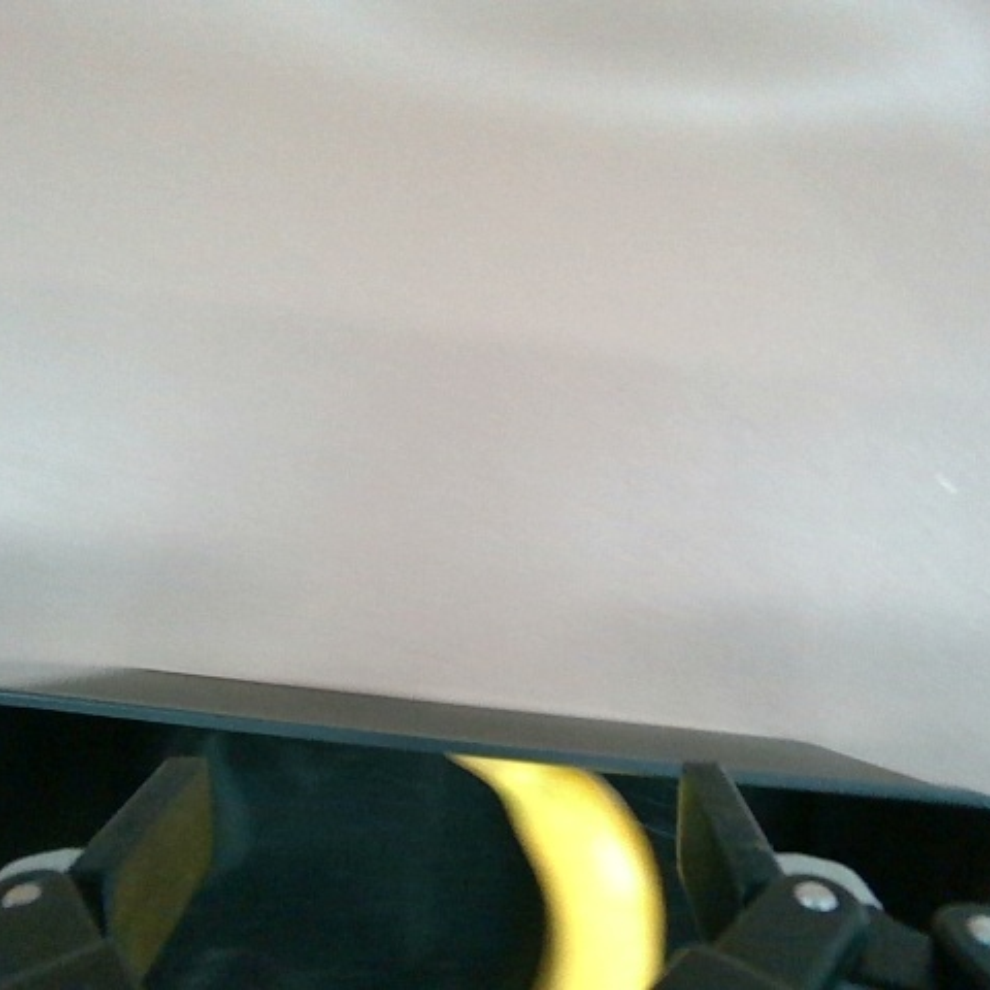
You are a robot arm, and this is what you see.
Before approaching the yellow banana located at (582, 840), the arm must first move 0.039 m right and 0.057 m down.
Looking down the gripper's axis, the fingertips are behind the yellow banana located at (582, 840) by 0.094 m.
